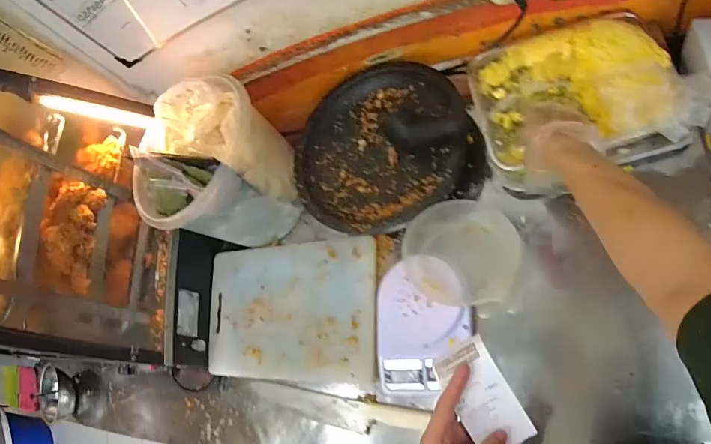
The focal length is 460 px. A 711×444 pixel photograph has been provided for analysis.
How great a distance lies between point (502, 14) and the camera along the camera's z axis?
0.65 metres

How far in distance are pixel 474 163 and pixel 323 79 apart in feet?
1.14

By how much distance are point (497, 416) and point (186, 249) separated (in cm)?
65.2

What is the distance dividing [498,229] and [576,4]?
395 mm

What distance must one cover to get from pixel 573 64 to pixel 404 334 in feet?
1.53

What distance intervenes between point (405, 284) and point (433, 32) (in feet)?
1.32

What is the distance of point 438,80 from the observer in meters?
0.72

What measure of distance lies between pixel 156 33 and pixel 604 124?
774 mm

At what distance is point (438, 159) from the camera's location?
688 mm

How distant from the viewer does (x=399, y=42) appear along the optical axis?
2.396 ft

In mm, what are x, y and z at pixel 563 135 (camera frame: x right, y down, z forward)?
(214, -94, 443)

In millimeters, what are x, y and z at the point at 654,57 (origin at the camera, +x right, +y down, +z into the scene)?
(400, -242, 516)

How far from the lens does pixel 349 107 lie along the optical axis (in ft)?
2.60

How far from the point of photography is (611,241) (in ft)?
1.18

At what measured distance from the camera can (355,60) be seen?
788 mm

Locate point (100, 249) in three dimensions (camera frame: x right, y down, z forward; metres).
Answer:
(-0.425, 0.037, 0.677)

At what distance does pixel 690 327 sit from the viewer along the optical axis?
25.1 centimetres

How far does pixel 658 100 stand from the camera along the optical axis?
0.51 meters
